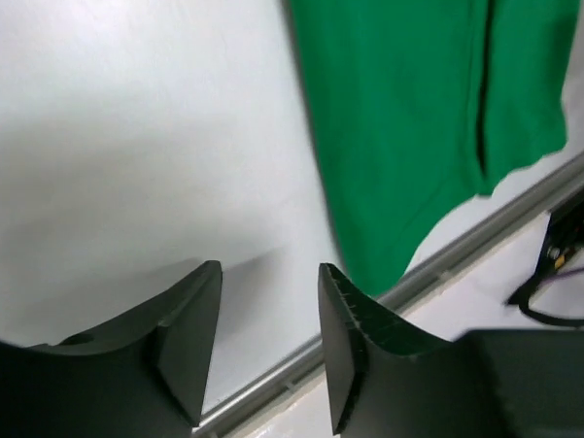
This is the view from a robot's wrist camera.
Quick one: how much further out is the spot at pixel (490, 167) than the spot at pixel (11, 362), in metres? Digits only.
0.228
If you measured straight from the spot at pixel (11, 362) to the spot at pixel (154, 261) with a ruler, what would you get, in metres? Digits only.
0.111
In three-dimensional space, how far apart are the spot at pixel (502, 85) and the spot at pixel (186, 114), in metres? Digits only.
0.205
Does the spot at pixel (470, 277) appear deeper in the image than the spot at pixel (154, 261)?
Yes.
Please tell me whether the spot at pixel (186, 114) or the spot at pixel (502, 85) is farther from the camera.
spot at pixel (502, 85)
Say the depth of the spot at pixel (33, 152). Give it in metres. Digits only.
0.106
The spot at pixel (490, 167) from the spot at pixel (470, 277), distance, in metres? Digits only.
0.098
